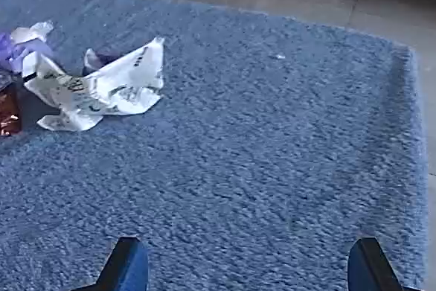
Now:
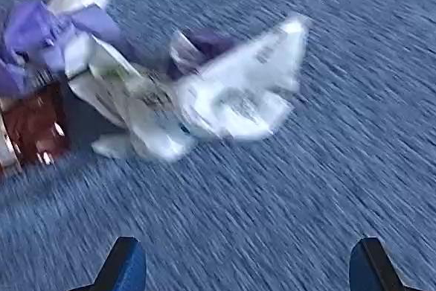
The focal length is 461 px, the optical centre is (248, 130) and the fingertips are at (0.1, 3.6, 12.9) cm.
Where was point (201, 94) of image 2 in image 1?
[101, 84]
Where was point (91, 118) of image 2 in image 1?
[36, 105]
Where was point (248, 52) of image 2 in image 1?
[129, 59]
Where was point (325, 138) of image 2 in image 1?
[180, 115]
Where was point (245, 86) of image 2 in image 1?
[129, 83]
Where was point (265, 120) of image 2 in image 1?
[140, 103]
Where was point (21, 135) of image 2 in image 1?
out of view
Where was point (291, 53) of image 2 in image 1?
[156, 61]
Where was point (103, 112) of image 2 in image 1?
[43, 100]
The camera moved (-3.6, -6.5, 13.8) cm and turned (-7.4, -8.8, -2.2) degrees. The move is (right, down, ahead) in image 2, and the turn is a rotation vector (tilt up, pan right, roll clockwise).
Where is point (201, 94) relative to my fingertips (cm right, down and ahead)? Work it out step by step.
Same point in image 1: (101, 84)
Lens distortion: small
Without the rotation = (101, 84) rotated by (7.4, 8.8, 2.2) degrees = (177, 21)
Disparity in y = 21 − 94 = -73 px
Pixels from centre = 21 − 130 = -109 px
Depth = (focal length × move down − pixels from centre × move ahead) ÷ disparity = (461 × (-6.5) − (-109) × 13.8) ÷ (-73) = (-2996.5 − (-1504.2)) ÷ (-73) = -1492.3 ÷ (-73) = 20.4 cm
Right of the camera = (x − centre x) × depth ÷ focal length = (201 − 248) × 20.4 ÷ 461 = -2.1 cm
Down from the camera = (y − centre y) × depth ÷ focal length = (94 − 130) × 20.4 ÷ 461 = -1.6 cm
Offset = (right, down, depth) − fingertips = (-2.1, -1.6, 20.4) − (0.1, 3.6, 12.9) = (-2.2, -5.2, 7.5) cm
Would the fingertips close on that exact spot? no
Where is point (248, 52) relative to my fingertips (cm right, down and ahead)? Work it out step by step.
Same point in image 1: (129, 59)
Lens distortion: small
Without the rotation = (129, 59) rotated by (7.4, 8.8, 2.2) degrees = (204, -4)
Disparity in y = -4 − 52 = -56 px
Pixels from centre = -4 − 130 = -134 px
Depth = (focal length × move down − pixels from centre × move ahead) ÷ disparity = (461 × (-6.5) − (-134) × 13.8) ÷ (-56) = (-2996.5 − (-1849.2)) ÷ (-56) = -1147.3 ÷ (-56) = 20.5 cm
Right of the camera = (x − centre x) × depth ÷ focal length = (248 − 248) × 20.5 ÷ 461 = 0.0 cm
Down from the camera = (y − centre y) × depth ÷ focal length = (52 − 130) × 20.5 ÷ 461 = -3.5 cm
Offset = (right, down, depth) − fingertips = (0.0, -3.5, 20.5) − (0.1, 3.6, 12.9) = (-0.1, -7.1, 7.6) cm
Would the fingertips close on that exact spot? no
